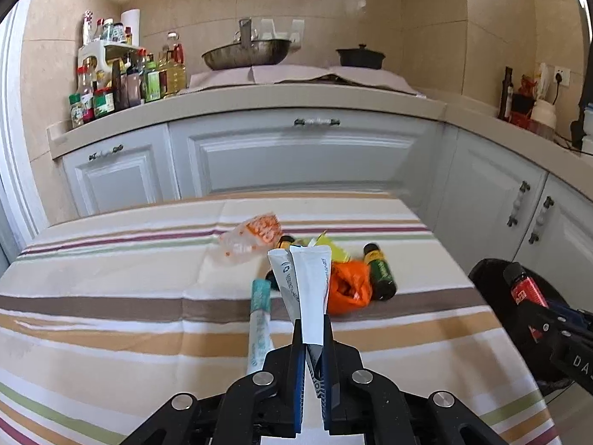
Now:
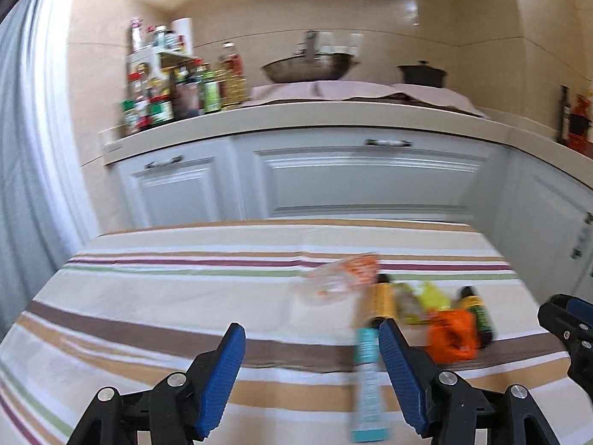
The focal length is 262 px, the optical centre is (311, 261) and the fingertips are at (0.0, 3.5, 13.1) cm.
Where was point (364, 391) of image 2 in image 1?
[254, 336]
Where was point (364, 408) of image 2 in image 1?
[253, 352]
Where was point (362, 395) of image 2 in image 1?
[252, 340]
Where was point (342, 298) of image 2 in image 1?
[248, 259]
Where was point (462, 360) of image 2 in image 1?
[356, 308]
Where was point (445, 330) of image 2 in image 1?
[337, 279]
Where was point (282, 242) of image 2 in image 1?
[203, 216]
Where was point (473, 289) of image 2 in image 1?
[376, 246]
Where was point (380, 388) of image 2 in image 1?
[270, 336]
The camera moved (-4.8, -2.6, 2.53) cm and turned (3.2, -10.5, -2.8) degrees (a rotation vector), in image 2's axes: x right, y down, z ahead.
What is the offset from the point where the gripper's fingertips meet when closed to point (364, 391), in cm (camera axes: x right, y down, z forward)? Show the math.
In image 1: (254, 336)
Lens distortion: too large to triangulate
Depth ≈ 16.6 cm
Right of the camera ≈ 3.8 cm
Down from the camera ≈ 9.1 cm
Offset = (right, down, depth) − fingertips = (3.8, 9.1, 16.6) − (0.0, 3.5, 13.1) = (3.8, 5.6, 3.5) cm
If I closed now, would that point be between the fingertips? no
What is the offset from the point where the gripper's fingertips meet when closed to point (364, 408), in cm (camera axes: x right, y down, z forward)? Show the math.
In image 1: (253, 352)
Lens distortion: too large to triangulate
Depth ≈ 15.8 cm
Right of the camera ≈ 3.7 cm
Down from the camera ≈ 10.2 cm
Offset = (right, down, depth) − fingertips = (3.7, 10.2, 15.8) − (0.0, 3.5, 13.1) = (3.7, 6.7, 2.7) cm
If I closed now, would that point be between the fingertips? no
